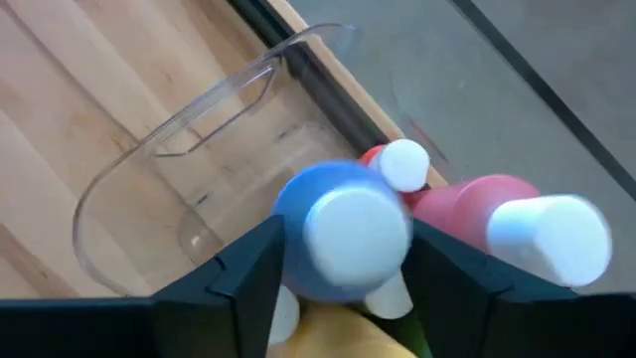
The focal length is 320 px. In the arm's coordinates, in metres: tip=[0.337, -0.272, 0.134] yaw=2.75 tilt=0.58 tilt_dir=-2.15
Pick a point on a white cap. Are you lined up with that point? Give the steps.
White cap: pixel (549, 237)
Where the gripper would land: (347, 231)
Offset right in the image: about 0.055 m
Offset up in the image: about -0.003 m
Image right, in the arm's axes = (cos(yaw), sin(yaw)) = (cos(2.75), sin(2.75)) = (-0.924, 0.382)
Image up, in the arm's axes = (-sin(yaw), cos(yaw)) = (-0.382, -0.924)
Move = offset right * image right + offset up * image up = 0.055 * (-0.924, 0.382) + (-0.003) * (-0.382, -0.924) = (-0.050, 0.024) m
Target = tip + move = (0.337, -0.272) + (-0.050, 0.024) = (0.287, -0.248) m
Distance to move = sqrt((-0.050)^2 + 0.024^2) = 0.055 m
Lined up (within 0.02 m)? 0.055 >= 0.02, so no
